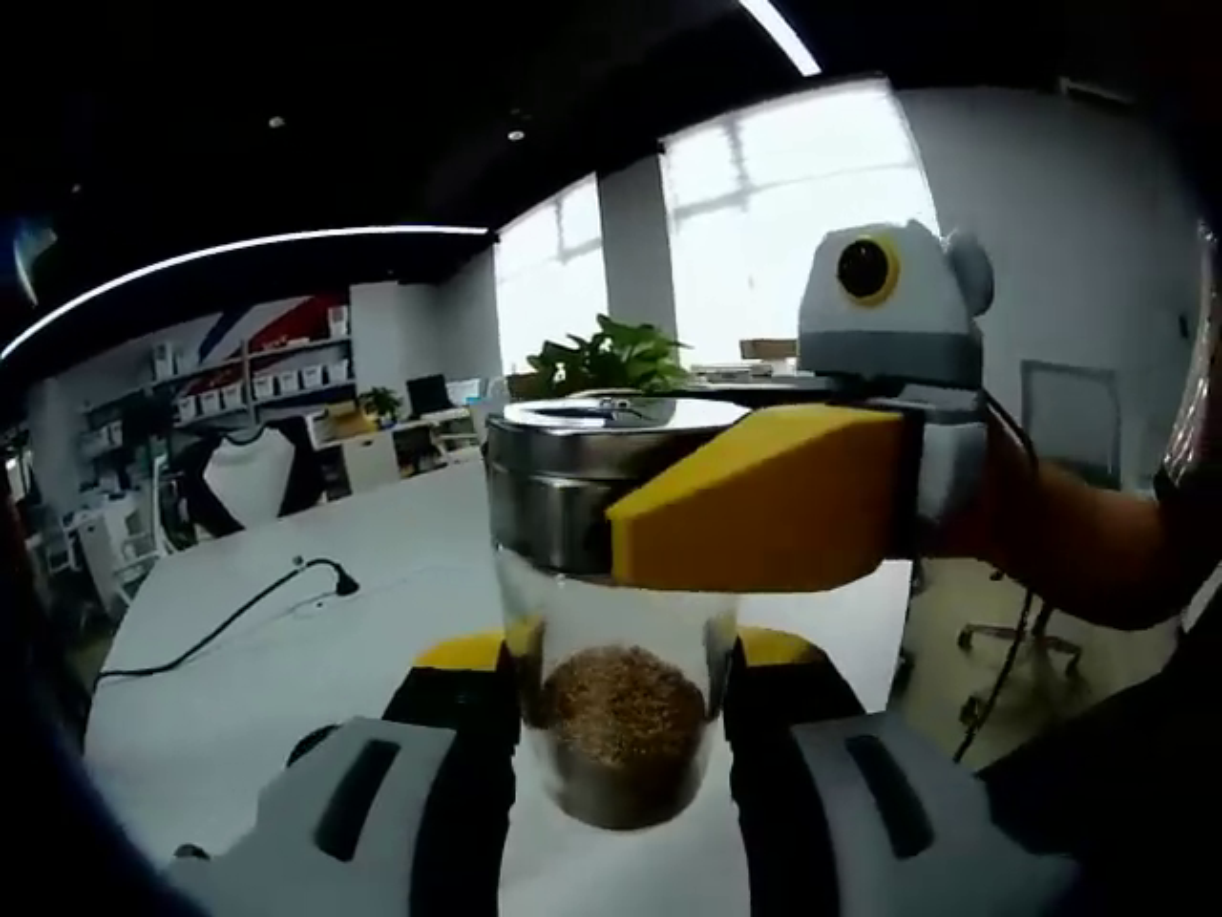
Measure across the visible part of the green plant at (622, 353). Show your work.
Physical span ≈ 36.2 cm
Edge pixels: (527, 359), (676, 350)
Span in pixels = √((676 - 527)² + (359 - 350)²) = 149 px
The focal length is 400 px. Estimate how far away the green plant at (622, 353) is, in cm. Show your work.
Distance from the camera = focal length × physical span / span in pixels = 400 × 36.2 / 149 = 97.2 cm
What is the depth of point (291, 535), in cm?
64.7
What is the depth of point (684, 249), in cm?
246.0
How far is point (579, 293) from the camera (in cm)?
323.2
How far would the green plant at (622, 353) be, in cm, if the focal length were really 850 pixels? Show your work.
Distance from the camera = focal length × physical span / span in pixels = 850 × 36.2 / 149 = 206.5 cm
